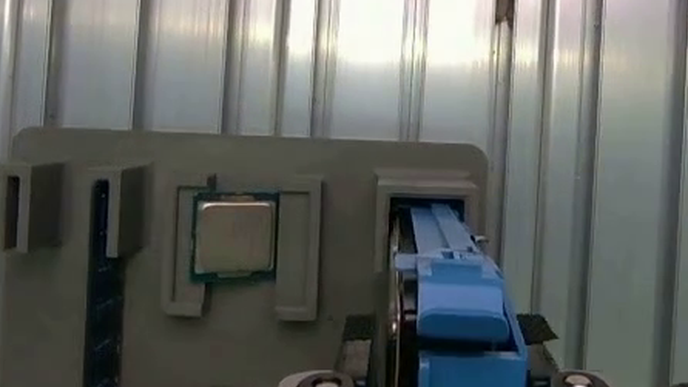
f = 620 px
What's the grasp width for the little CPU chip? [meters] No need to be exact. 0.03 meters
